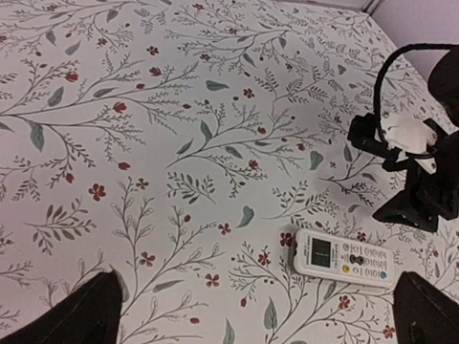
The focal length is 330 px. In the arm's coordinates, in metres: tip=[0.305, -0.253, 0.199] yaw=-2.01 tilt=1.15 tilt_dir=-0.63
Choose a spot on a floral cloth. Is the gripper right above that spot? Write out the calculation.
Floral cloth: at (151, 138)
Going straight down, the gripper lands at: (165, 325)
Error right in the image ~ -0.040 m
Error up in the image ~ 0.188 m
Image right, in the arm's axes = (cos(yaw), sin(yaw)) = (cos(-2.01), sin(-2.01)) = (-0.425, -0.905)
Image up, in the arm's axes = (-sin(yaw), cos(yaw)) = (0.905, -0.425)
Move = error right * image right + error up * image up = -0.040 * (-0.425, -0.905) + 0.188 * (0.905, -0.425) = (0.187, -0.044) m
Target = tip + move = (0.305, -0.253) + (0.187, -0.044) = (0.492, -0.297) m
Distance to move = sqrt(0.187**2 + (-0.044)**2) = 0.192 m
Lined up (within 0.02 m)? 0.192 >= 0.02, so no
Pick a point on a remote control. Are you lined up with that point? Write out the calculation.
Remote control: at (323, 255)
Going straight down, the gripper lands at: (165, 325)
Error right in the image ~ 0.147 m
Error up in the image ~ 0.077 m
Image right, in the arm's axes = (cos(yaw), sin(yaw)) = (cos(-2.01), sin(-2.01)) = (-0.425, -0.905)
Image up, in the arm's axes = (-sin(yaw), cos(yaw)) = (0.905, -0.425)
Move = error right * image right + error up * image up = 0.147 * (-0.425, -0.905) + 0.077 * (0.905, -0.425) = (0.007, -0.166) m
Target = tip + move = (0.305, -0.253) + (0.007, -0.166) = (0.312, -0.419) m
Distance to move = sqrt(0.007**2 + (-0.166)**2) = 0.166 m
Lined up (within 0.02 m)? 0.166 >= 0.02, so no
